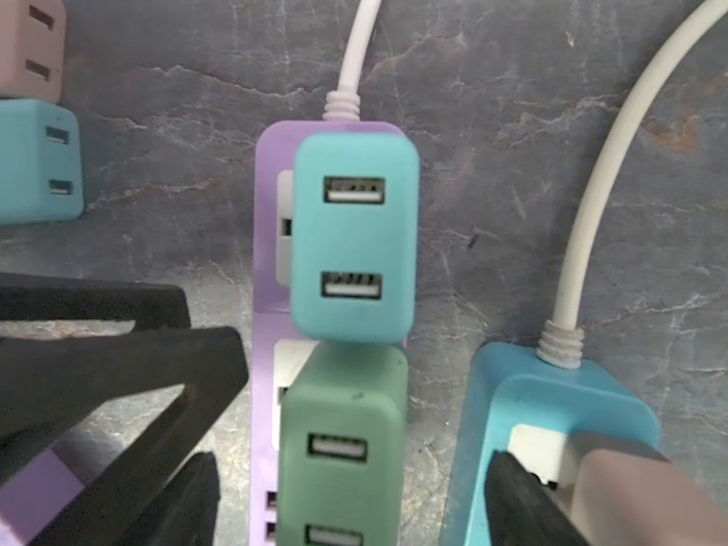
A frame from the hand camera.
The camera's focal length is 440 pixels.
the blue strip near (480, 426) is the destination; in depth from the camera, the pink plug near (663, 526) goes farther
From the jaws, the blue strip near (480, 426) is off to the right as seen in the photo.
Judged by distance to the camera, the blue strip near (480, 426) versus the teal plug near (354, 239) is farther.
